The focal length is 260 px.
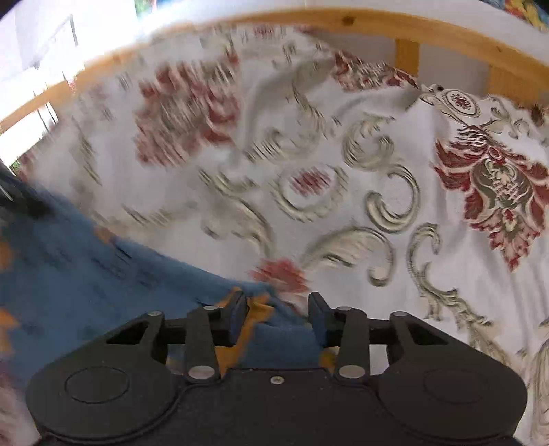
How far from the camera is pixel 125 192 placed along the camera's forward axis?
22.5cm

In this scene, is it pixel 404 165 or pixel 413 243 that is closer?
pixel 413 243

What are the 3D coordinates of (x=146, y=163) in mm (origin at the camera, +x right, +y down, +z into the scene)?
(-143, -79, 244)

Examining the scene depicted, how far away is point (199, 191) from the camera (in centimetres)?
23.4

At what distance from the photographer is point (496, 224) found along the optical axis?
0.553 feet

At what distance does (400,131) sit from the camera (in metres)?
0.23

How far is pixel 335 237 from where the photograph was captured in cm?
19.4

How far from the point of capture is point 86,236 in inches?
7.27

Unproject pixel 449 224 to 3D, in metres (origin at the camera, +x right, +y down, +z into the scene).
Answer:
(0.144, -0.010, 0.183)

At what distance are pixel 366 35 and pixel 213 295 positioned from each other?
1.564 ft

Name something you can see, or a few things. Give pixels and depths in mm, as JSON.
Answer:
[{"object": "white wall", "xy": [453, 65], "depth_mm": 302}]

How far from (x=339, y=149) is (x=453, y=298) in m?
0.19

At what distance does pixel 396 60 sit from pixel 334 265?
0.41 m

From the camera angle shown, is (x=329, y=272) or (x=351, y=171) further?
(x=351, y=171)

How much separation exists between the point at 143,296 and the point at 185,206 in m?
0.10

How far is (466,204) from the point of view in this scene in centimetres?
18.5

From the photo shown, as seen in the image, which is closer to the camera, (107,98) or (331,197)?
(331,197)

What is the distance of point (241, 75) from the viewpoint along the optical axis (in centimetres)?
27.3
